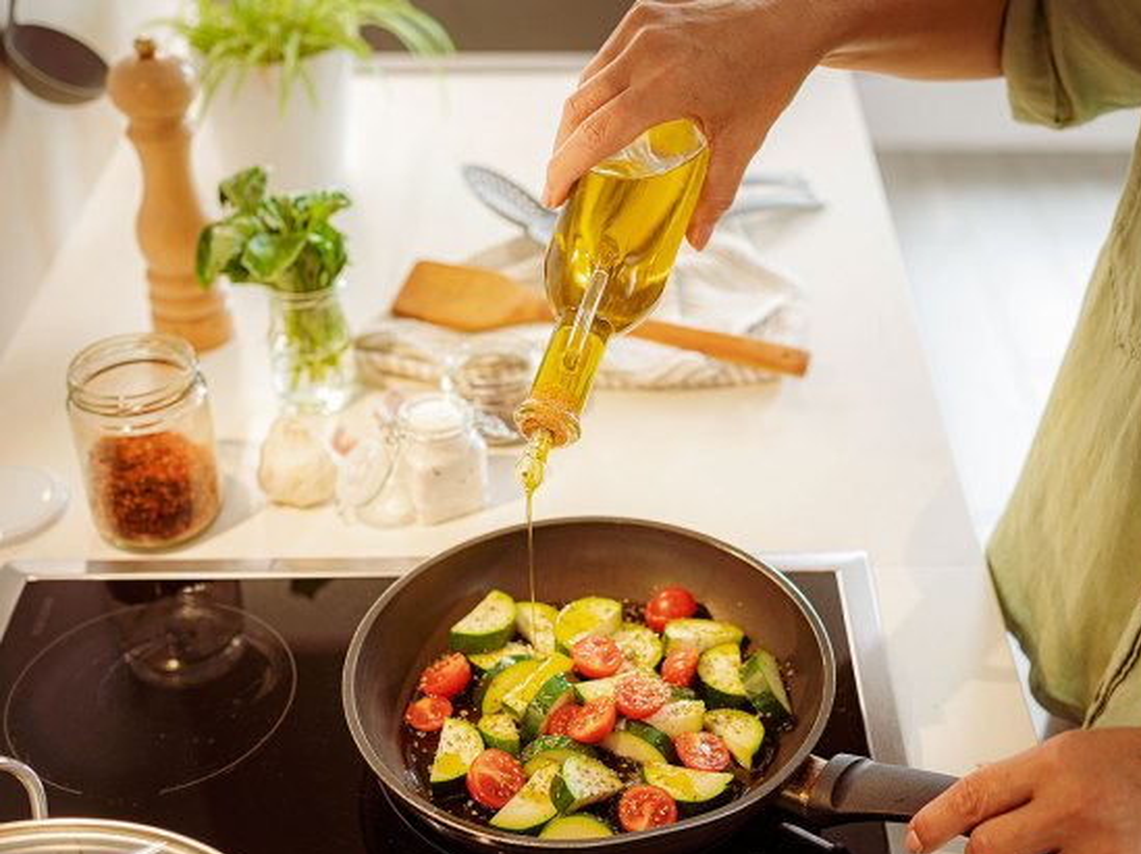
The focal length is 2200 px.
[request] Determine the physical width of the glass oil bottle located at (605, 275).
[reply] 0.07 metres
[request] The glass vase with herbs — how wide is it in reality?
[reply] 0.10 metres
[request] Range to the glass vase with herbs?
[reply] 1.47 metres
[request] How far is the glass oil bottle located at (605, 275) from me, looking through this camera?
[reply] 1.24 metres
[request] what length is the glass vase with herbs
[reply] 0.17 metres
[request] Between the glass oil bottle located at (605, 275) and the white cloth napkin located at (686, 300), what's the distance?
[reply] 0.41 metres
